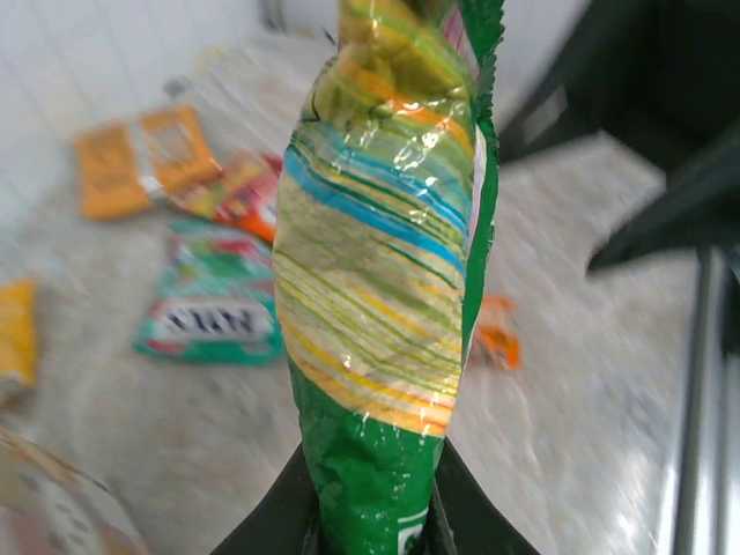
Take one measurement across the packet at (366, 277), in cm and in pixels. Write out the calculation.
True size ≈ 2.6 cm
Endpoints: (274, 277), (466, 277)
Size in the image = 466 - 274 = 192 px
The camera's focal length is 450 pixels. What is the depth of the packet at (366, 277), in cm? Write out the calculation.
Depth = focal length × true size / size in the image = 450 × 2.6 / 192 = 6.1 cm
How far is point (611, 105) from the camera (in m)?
0.184
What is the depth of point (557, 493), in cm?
33.0
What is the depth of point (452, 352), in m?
0.058
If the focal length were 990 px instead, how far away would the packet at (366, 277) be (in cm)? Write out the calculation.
Depth = focal length × true size / size in the image = 990 × 2.6 / 192 = 13.4 cm
